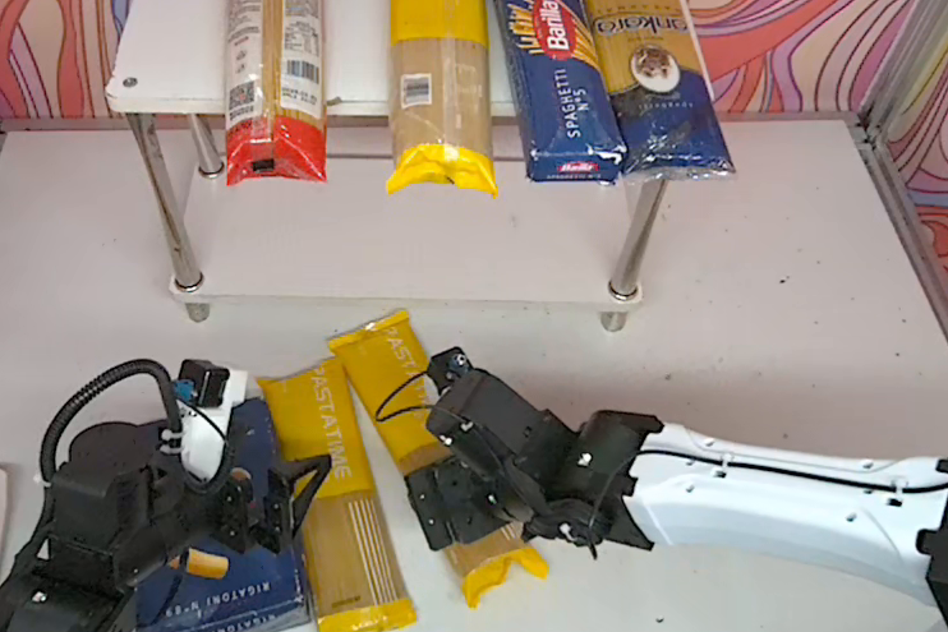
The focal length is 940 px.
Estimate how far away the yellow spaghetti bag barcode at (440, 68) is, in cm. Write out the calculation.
Real size ≈ 8.2 cm
Endpoints: (390, 68), (491, 68)
Size in the image = 491 − 390 = 101 px
Distance = focal length × real size / size in the image = 940 × 8.2 / 101 = 76.3 cm
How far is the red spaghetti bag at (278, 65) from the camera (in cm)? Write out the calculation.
Real size ≈ 8.7 cm
Endpoints: (224, 65), (331, 65)
Size in the image = 331 − 224 = 107 px
Distance = focal length × real size / size in the image = 940 × 8.7 / 107 = 76.4 cm
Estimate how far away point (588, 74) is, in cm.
73.9
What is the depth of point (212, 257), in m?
1.022
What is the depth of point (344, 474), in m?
0.895
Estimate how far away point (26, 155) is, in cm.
124.8
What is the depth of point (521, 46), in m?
0.763
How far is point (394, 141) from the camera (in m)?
0.721
